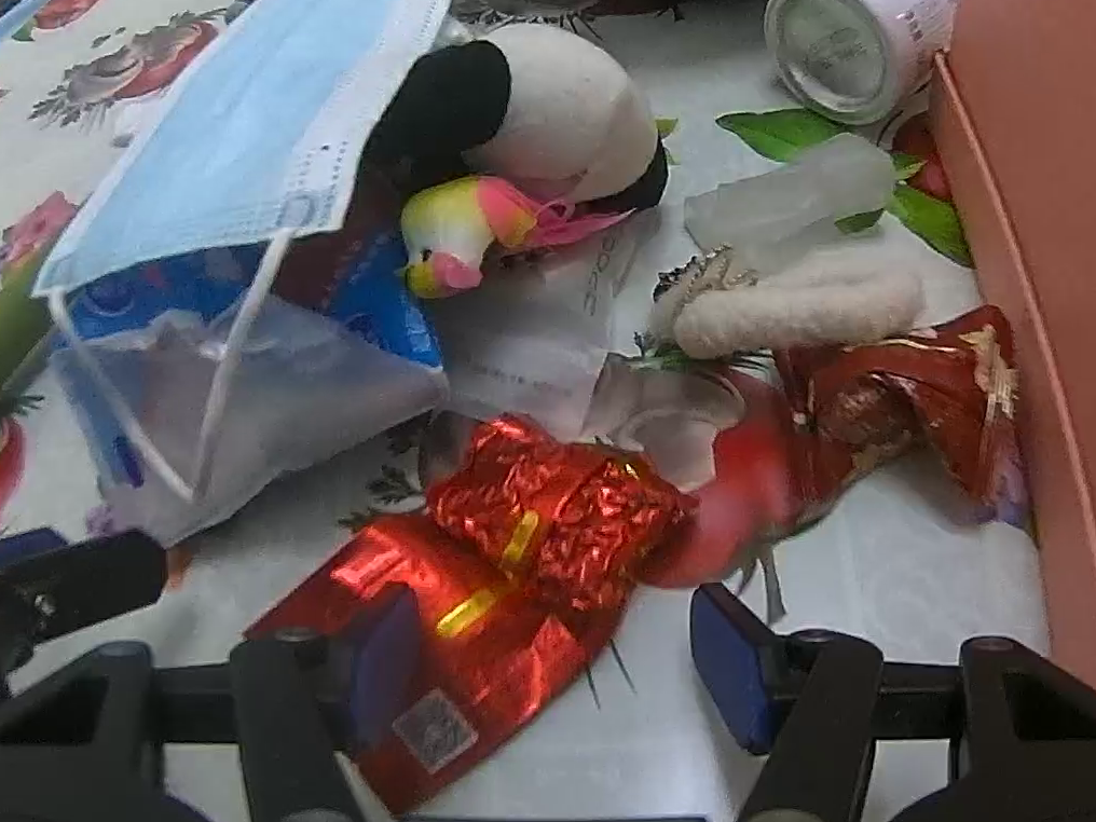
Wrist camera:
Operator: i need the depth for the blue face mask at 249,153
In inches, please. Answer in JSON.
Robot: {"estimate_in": 6.9}
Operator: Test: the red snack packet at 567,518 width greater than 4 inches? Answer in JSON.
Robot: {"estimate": false}
